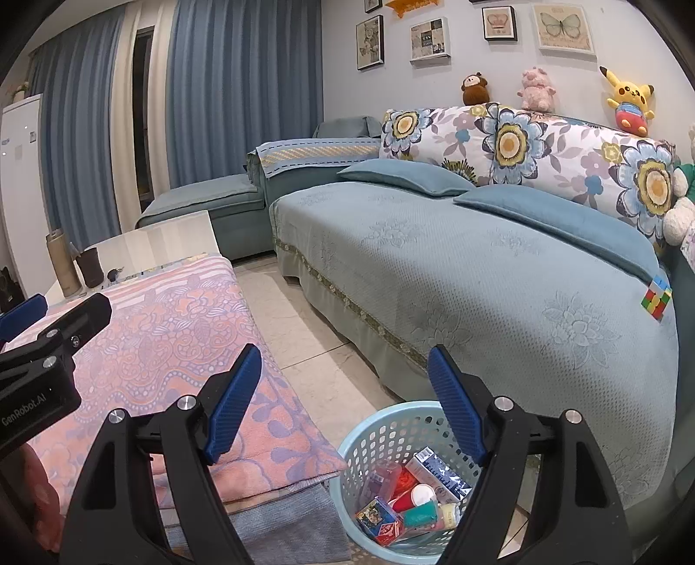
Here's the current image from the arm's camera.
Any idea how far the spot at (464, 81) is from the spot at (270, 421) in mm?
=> 1517
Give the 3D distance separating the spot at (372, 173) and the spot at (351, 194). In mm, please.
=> 208
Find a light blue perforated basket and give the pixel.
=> (369, 439)
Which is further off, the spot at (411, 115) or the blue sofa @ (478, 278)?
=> spot at (411, 115)
